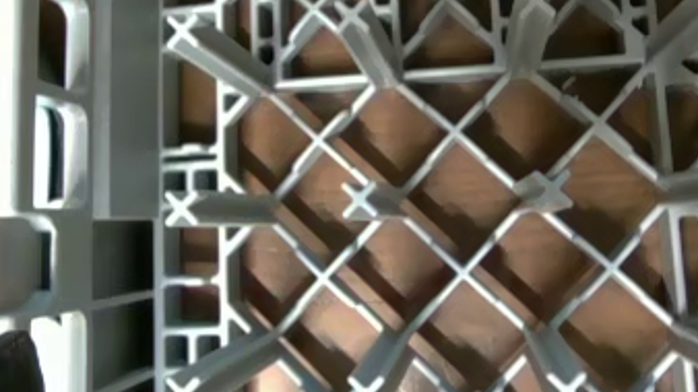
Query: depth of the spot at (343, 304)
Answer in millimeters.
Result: 283 mm.
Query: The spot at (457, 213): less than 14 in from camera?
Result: Yes.
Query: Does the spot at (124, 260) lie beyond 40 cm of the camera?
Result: No.
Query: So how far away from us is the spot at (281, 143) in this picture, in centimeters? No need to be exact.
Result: 29 cm.
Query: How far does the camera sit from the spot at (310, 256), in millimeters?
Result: 270 mm.
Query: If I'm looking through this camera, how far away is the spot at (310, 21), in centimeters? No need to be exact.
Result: 27 cm.
